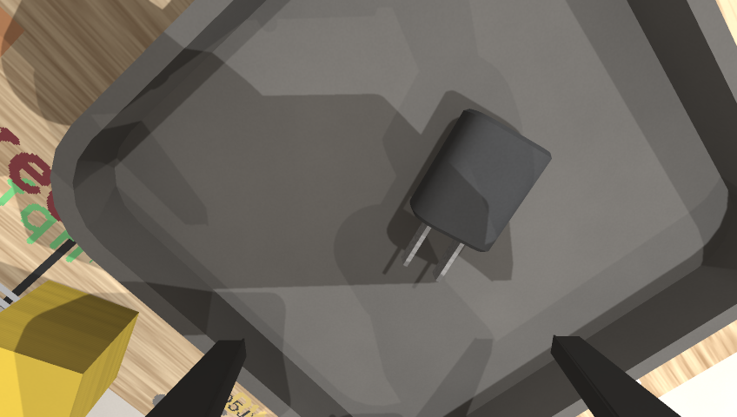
Looking through the camera, the spot at pixel (x=194, y=61) is about 116 mm away.
Between the plug at (x=474, y=186) and the spot at pixel (x=268, y=4), the distance is 81 mm.
Comparing the tray at (x=328, y=157) and the spot at pixel (x=533, y=399), the smaller distance from the camera belongs to the tray at (x=328, y=157).
Along the camera's viewing axis, the plug at (x=474, y=186) is 116 mm out.
From the viewpoint of this photo, the spot at pixel (x=268, y=4) is 118 mm away.
Of the block at (x=60, y=351) and the spot at pixel (x=492, y=326), the camera is farther from the spot at pixel (x=492, y=326).
The distance of the spot at pixel (x=194, y=61) from the tray at (x=328, y=157) is about 49 mm.
The photo places the spot at pixel (x=582, y=157) at a depth of 136 mm.
